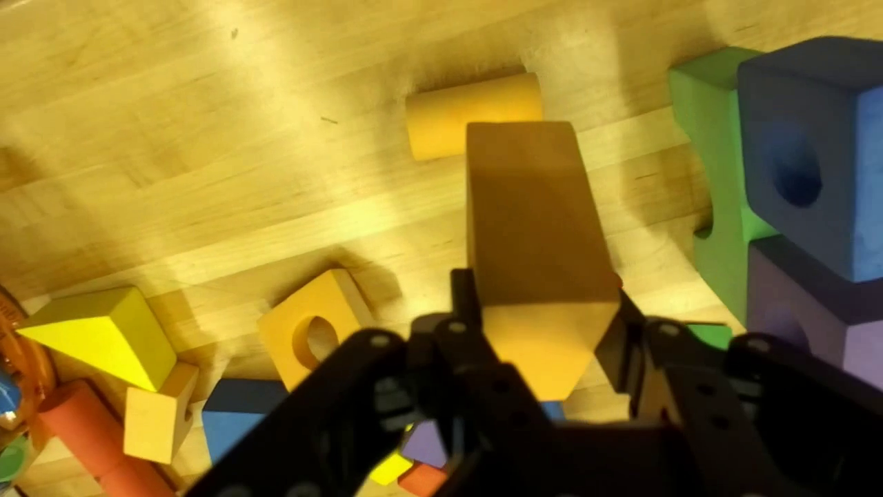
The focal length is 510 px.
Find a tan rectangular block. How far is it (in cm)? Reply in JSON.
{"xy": [535, 218], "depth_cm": 14.6}
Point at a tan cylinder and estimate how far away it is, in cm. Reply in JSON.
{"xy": [448, 117], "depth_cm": 27.7}
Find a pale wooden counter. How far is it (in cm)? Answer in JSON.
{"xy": [262, 201], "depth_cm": 34.2}
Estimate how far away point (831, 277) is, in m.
0.226
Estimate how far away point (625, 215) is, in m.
0.343
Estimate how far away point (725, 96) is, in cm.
23.6
